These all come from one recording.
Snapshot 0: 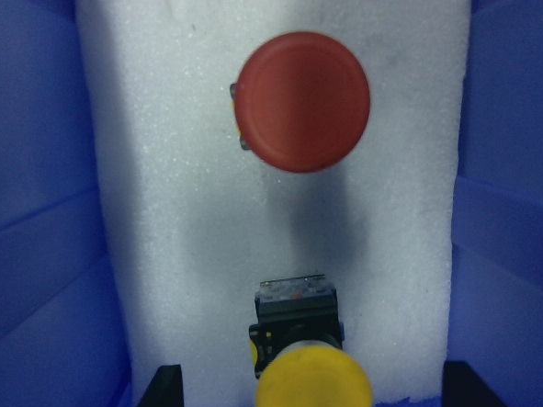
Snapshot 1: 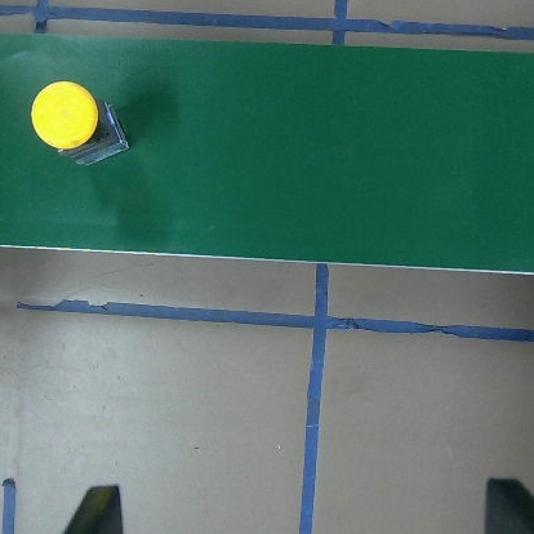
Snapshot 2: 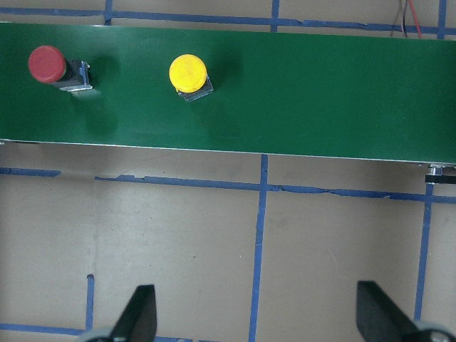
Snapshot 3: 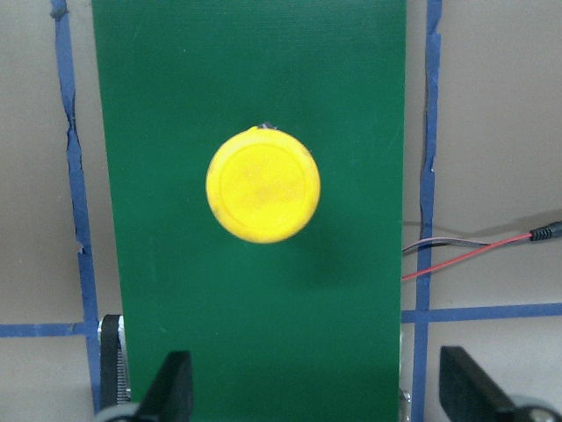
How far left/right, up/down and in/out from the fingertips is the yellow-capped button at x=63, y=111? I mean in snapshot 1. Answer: left 12.5 centimetres, then up 13.9 centimetres, then forward 20.5 centimetres
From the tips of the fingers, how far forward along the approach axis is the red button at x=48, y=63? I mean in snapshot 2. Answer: 20.4 centimetres
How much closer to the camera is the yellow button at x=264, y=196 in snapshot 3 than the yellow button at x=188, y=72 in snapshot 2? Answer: 19.0 centimetres
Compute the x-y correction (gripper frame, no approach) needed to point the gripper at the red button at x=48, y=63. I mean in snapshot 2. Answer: left 20.5 centimetres, then up 15.4 centimetres
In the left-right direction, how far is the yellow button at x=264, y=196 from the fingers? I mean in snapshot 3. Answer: left 1.9 centimetres
